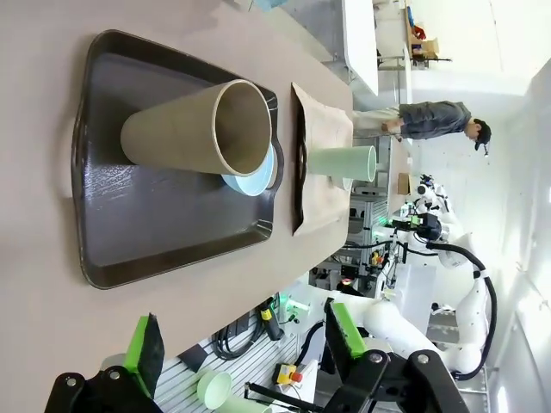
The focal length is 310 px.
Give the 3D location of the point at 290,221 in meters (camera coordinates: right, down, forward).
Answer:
(0.052, 0.019, 0.743)

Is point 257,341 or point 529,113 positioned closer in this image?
point 257,341

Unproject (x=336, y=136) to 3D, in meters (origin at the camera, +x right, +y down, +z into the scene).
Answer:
(0.209, -0.239, 0.934)

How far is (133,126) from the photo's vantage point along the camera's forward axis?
12.12 inches

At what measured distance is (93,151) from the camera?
301 millimetres

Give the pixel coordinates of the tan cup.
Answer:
[193, 129]

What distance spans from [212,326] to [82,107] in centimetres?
41.3

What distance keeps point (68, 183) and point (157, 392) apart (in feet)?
1.746

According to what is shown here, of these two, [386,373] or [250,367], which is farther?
[250,367]

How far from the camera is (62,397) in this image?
0.079m

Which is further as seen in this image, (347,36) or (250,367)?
(347,36)

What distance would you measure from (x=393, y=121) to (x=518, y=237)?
8.210 ft

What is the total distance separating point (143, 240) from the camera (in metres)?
0.377

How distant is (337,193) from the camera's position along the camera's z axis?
969 millimetres

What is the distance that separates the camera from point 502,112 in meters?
3.109

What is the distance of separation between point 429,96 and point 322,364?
338.6 cm

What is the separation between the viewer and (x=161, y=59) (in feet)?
1.151

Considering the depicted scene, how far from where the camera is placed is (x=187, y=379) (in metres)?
0.671
